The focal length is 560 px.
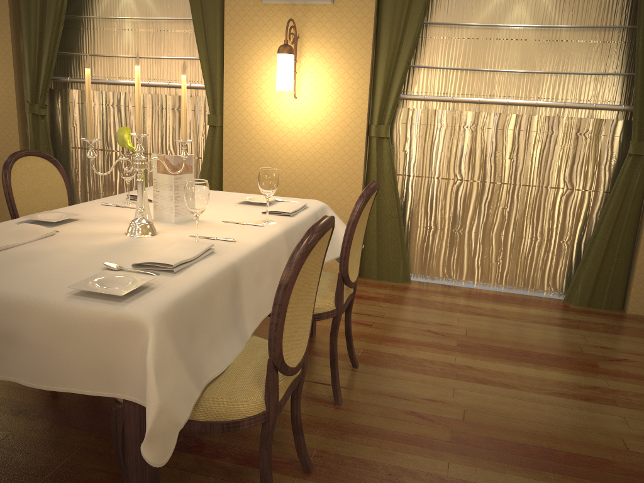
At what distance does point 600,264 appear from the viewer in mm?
3722

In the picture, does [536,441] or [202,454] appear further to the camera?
[536,441]

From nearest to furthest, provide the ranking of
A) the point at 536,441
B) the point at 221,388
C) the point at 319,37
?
the point at 221,388
the point at 536,441
the point at 319,37

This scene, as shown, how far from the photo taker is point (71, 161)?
4.78 meters

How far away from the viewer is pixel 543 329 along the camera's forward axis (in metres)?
3.37

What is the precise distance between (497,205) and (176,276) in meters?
2.91

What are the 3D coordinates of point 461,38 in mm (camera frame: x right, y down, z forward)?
(957, -1397, 3830)

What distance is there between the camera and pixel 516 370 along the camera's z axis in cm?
282

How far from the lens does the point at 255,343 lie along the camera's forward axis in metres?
1.82

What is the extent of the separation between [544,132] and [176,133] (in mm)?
2774

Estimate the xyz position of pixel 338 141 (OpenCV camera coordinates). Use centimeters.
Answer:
(11, -71, 397)

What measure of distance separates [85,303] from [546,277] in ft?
11.2

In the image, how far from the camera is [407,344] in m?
3.06

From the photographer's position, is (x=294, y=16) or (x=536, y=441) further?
(x=294, y=16)

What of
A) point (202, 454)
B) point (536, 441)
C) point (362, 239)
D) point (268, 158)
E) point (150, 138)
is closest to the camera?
point (202, 454)

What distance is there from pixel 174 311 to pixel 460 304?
2.65 meters

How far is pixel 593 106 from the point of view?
3.66m

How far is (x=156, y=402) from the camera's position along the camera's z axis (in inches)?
49.5

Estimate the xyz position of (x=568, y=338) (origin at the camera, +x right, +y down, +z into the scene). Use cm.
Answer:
(145, 57, 327)

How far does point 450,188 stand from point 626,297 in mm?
1390

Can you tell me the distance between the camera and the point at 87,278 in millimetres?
1481

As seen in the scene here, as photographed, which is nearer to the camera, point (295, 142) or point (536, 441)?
point (536, 441)

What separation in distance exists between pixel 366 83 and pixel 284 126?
0.67 m
